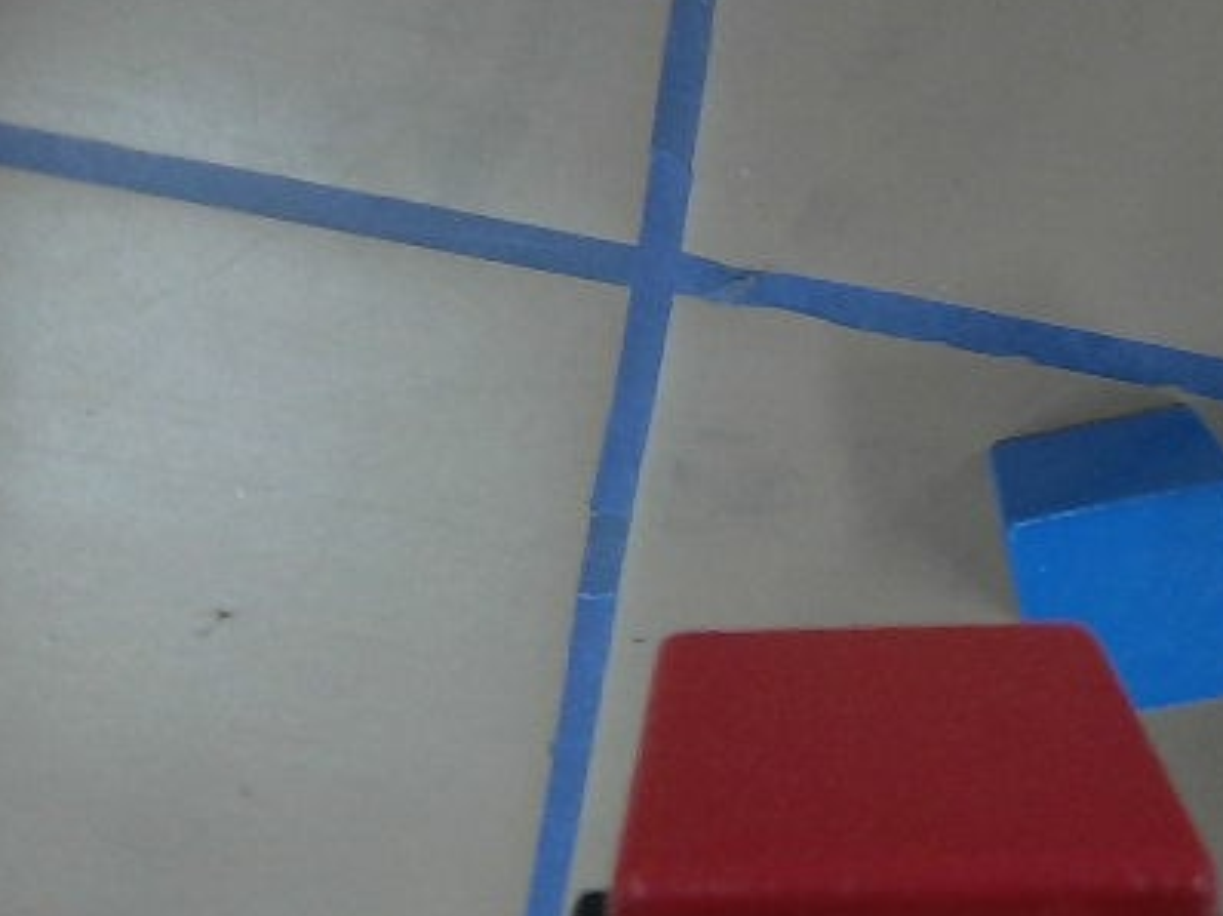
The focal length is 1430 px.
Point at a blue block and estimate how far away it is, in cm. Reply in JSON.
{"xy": [1126, 511], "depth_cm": 28.9}
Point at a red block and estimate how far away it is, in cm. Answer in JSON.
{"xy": [914, 908], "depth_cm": 11.7}
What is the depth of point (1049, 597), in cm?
29.5
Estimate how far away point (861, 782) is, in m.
0.129
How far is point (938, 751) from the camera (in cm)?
13.4
